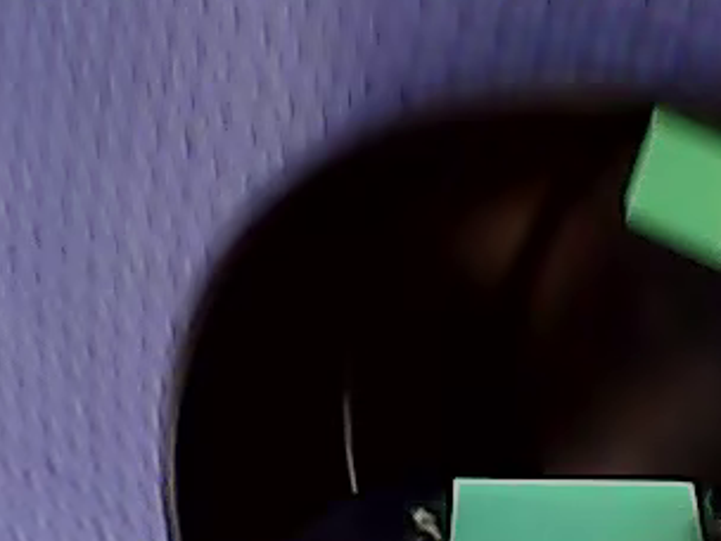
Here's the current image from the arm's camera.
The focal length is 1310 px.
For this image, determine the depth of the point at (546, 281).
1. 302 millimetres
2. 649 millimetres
1
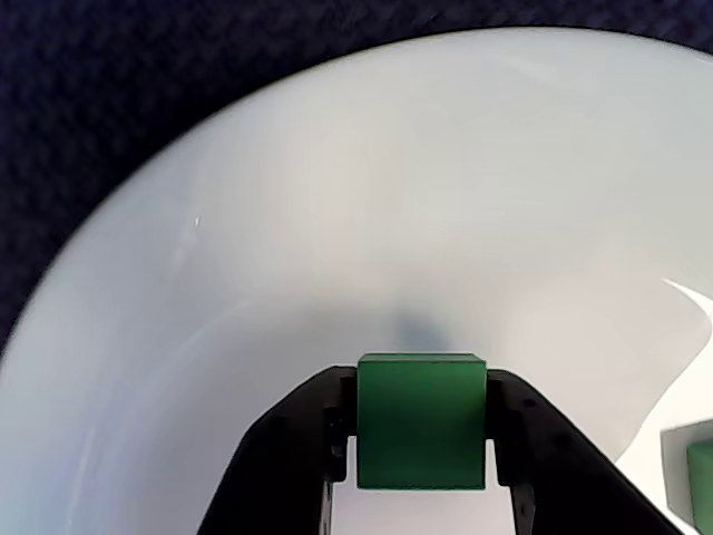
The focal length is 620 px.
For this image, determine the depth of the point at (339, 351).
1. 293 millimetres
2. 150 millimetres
2
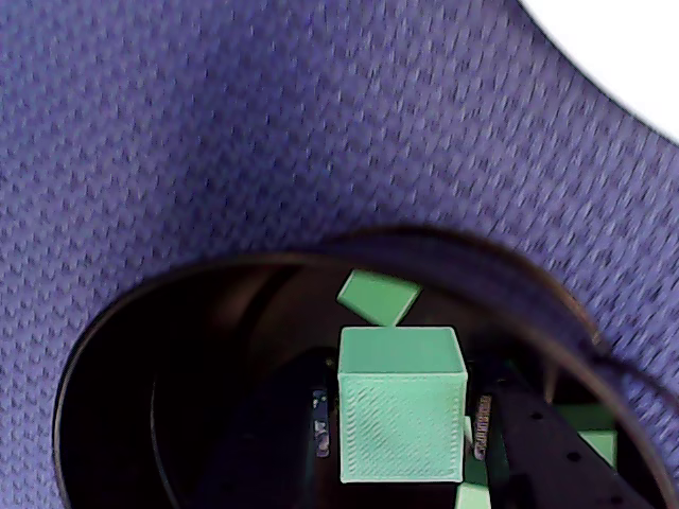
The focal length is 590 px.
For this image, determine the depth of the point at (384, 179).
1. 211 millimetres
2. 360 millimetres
1
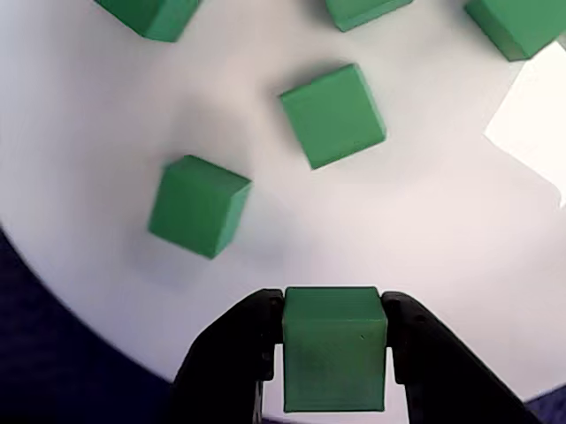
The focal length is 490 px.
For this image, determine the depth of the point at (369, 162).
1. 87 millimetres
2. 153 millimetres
2
